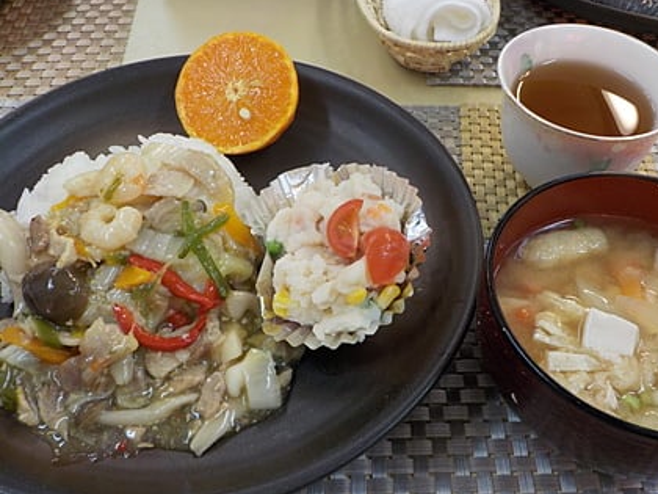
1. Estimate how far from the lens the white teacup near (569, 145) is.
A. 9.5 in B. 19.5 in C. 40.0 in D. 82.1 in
B.
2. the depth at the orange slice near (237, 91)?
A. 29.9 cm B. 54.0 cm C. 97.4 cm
B.
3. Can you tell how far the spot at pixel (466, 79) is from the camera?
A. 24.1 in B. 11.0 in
A.
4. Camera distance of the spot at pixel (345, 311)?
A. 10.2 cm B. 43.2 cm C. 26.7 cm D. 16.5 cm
B.
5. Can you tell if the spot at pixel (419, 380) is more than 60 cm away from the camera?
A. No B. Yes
A.
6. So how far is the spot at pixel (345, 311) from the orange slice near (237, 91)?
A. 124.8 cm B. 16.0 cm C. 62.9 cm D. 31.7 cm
B.
